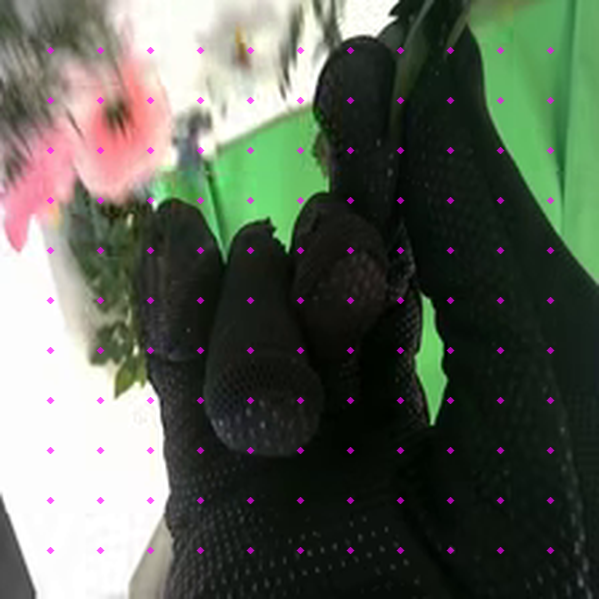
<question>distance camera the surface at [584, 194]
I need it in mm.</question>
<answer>1074 millimetres</answer>
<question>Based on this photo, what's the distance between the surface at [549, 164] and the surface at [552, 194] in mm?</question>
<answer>61 millimetres</answer>
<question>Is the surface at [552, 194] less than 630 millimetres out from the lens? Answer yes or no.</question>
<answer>No</answer>
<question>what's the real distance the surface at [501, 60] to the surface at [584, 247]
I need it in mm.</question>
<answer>489 millimetres</answer>
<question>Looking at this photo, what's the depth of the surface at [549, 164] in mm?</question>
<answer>1085 millimetres</answer>
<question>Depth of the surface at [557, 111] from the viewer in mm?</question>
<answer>1073 millimetres</answer>
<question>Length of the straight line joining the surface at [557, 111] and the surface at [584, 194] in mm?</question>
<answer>193 millimetres</answer>
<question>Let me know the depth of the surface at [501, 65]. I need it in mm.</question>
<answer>1047 millimetres</answer>
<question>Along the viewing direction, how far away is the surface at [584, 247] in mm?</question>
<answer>1083 millimetres</answer>
